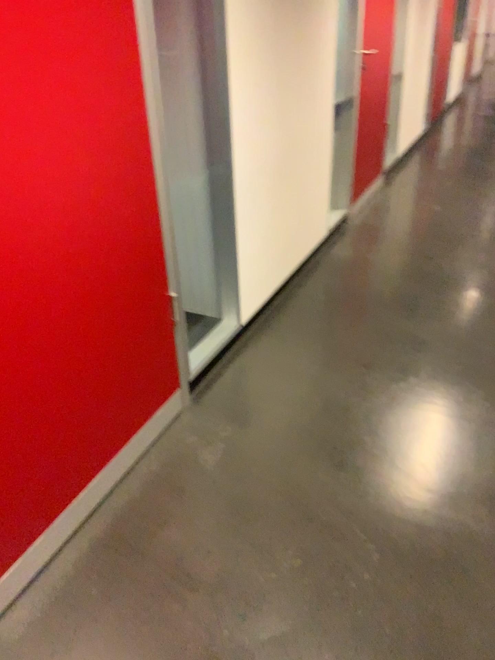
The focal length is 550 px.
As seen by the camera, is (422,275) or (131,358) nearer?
(131,358)

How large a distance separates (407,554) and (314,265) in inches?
79.2

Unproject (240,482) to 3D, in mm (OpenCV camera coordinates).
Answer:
(-22, 517, 1786)

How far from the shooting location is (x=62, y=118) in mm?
1286

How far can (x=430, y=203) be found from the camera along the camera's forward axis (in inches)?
167

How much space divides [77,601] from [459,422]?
54.3 inches

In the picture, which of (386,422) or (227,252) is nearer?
(386,422)

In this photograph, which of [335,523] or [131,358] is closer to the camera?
[335,523]

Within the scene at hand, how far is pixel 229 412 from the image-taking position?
2100 mm

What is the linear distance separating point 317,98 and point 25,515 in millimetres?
2382

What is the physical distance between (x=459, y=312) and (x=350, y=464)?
1240 mm

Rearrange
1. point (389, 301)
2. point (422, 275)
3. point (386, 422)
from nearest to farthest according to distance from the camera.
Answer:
point (386, 422) → point (389, 301) → point (422, 275)

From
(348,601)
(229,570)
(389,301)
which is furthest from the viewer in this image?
(389,301)

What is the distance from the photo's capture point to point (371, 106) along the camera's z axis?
13.1 ft

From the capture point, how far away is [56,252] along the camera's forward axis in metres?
1.35

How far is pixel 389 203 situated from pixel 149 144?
3.08 metres

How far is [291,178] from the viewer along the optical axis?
107 inches

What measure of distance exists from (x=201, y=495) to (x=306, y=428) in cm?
48

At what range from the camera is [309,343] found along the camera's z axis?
252 centimetres

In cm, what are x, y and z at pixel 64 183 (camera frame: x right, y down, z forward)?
(-44, -34, 133)

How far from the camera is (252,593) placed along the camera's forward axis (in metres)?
1.44

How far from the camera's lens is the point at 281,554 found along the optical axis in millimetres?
1538

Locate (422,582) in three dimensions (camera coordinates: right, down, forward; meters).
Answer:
(0.46, 0.68, 1.45)
